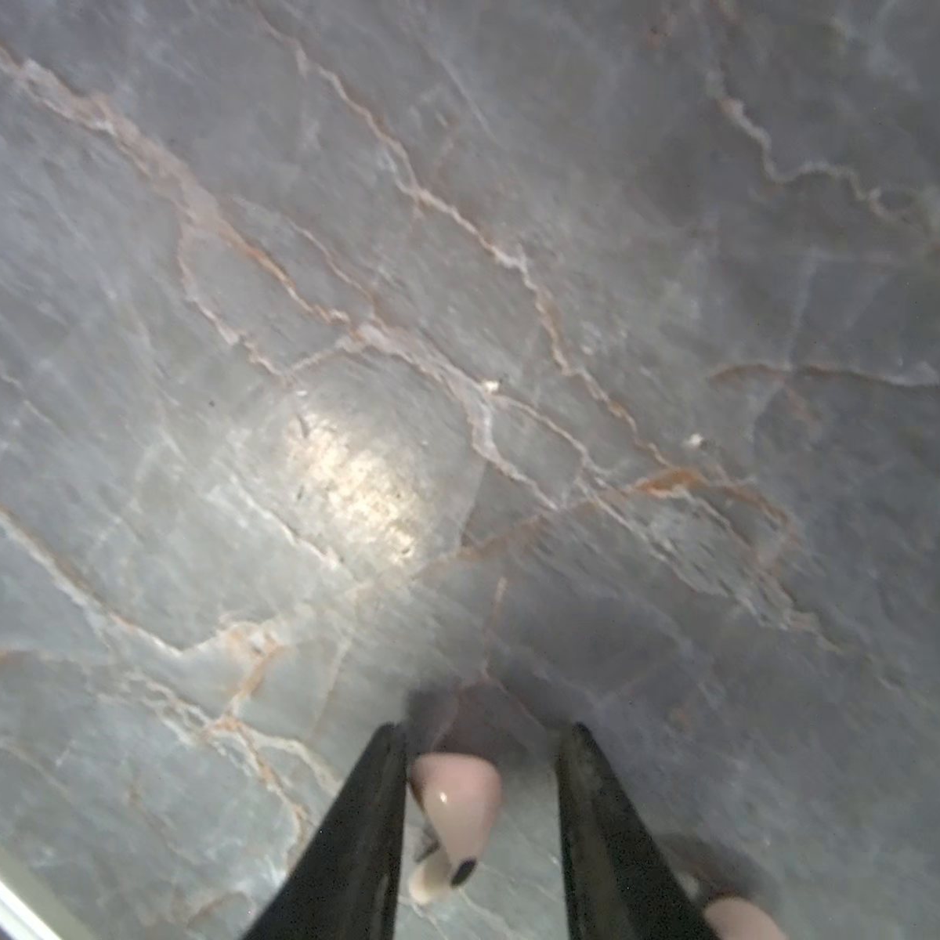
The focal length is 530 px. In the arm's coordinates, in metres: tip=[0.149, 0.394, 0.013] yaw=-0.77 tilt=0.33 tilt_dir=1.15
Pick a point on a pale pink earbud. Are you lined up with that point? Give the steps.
Pale pink earbud: at (458, 785)
Spot straight below the gripper: (478, 757)
Error right in the picture ≈ -0.004 m
Error up in the picture ≈ -0.003 m
Picture right, in the arm's axes = (cos(yaw), sin(yaw)) = (cos(-0.77), sin(-0.77)) = (0.718, -0.696)
Picture up, in the arm's axes = (-sin(yaw), cos(yaw)) = (0.696, 0.718)
Move = error right × picture right + error up × picture up = -0.004 × (0.718, -0.696) + (-0.003) × (0.696, 0.718) = (-0.005, 0.001) m
New position = tip + move = (0.149, 0.394) + (-0.005, 0.001) = (0.144, 0.395) m
Length of the move = √((-0.005)² + 0.001²) = 0.005 m
Lined up (within 0.02 m)? 0.005 < 0.02, so yes
